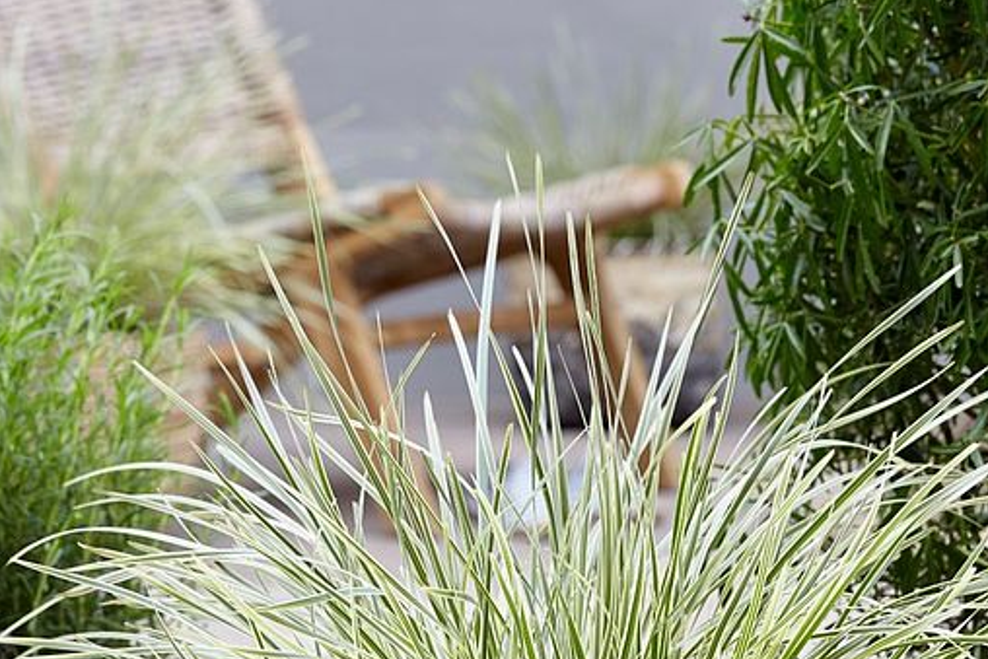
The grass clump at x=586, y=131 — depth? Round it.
It's 15 feet away.

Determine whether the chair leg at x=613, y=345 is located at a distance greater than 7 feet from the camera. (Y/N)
Y.

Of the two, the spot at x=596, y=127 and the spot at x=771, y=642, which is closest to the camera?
the spot at x=771, y=642

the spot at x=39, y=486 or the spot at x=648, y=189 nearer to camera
The spot at x=39, y=486, I think.

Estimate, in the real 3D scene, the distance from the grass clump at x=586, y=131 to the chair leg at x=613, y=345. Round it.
It comes to 3 feet.

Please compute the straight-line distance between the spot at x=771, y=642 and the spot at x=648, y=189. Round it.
Straight line: 5 feet.

